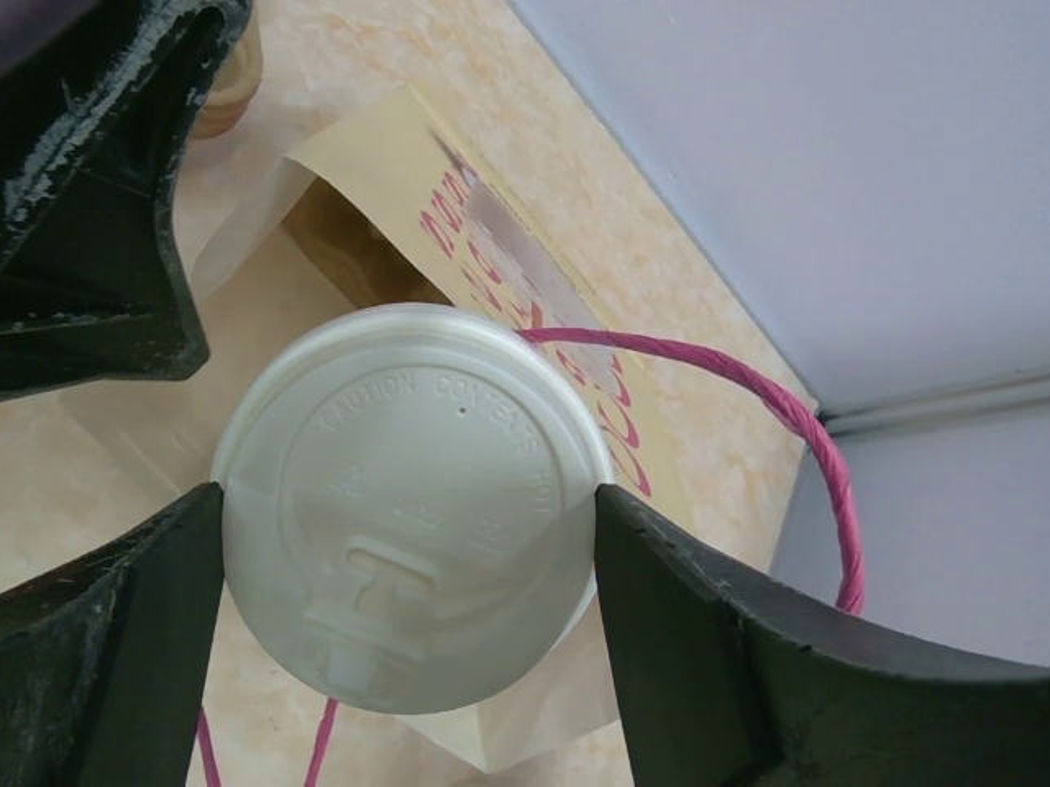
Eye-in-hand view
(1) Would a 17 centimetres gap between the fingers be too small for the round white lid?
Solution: no
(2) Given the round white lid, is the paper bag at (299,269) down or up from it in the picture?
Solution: up
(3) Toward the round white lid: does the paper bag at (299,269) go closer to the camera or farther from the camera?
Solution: closer
